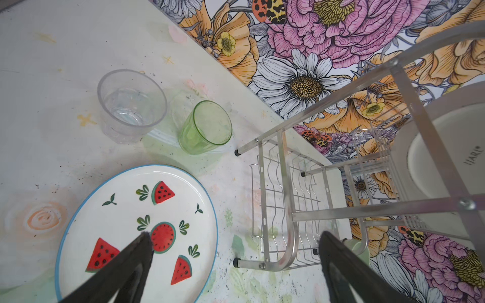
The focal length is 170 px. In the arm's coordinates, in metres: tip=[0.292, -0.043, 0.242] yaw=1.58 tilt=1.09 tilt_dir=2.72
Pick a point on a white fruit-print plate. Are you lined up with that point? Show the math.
White fruit-print plate: at (154, 199)
Where the gripper would land if lowered vertically: (138, 241)
Offset right in the image: about 0.007 m
Offset up in the image: about 0.057 m
Image right, in the arm's axes = (cos(yaw), sin(yaw)) = (cos(1.58), sin(1.58)) = (-0.009, 1.000)
Image up, in the arm's axes = (-sin(yaw), cos(yaw)) = (-1.000, -0.009)
Move = offset right * image right + offset up * image up = 0.007 * (-0.009, 1.000) + 0.057 * (-1.000, -0.009) = (-0.057, 0.006) m
Goal = tip + move = (0.292, -0.043) + (-0.057, 0.006) = (0.235, -0.037) m
Distance to move = sqrt((-0.057)^2 + 0.006^2) = 0.057 m
Lined up (within 0.02 m)? 0.057 >= 0.02, so no
